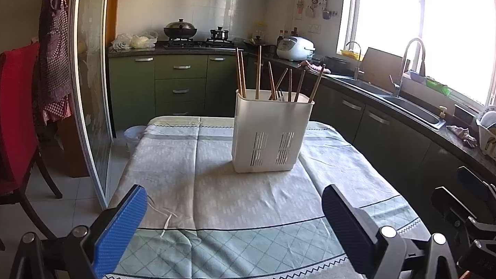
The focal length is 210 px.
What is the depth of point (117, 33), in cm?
179.4
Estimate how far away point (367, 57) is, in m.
1.349
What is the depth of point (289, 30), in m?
2.046
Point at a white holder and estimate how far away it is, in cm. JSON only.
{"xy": [272, 134], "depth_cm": 39.0}
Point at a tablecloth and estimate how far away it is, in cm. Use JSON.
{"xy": [222, 213], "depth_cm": 32.3}
